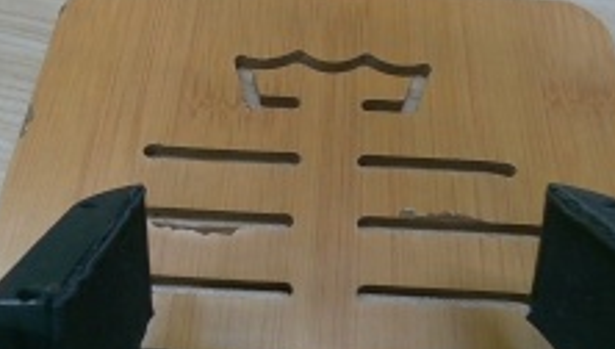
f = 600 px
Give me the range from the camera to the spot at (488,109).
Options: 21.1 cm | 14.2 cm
14.2 cm
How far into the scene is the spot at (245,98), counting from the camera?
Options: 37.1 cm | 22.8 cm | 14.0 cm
14.0 cm
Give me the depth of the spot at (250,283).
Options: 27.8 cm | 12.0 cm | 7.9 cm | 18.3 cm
12.0 cm
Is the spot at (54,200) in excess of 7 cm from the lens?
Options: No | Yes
Yes
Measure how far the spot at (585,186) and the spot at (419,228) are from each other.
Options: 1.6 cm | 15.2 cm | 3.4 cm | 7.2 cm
3.4 cm
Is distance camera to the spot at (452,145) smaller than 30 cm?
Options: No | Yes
Yes
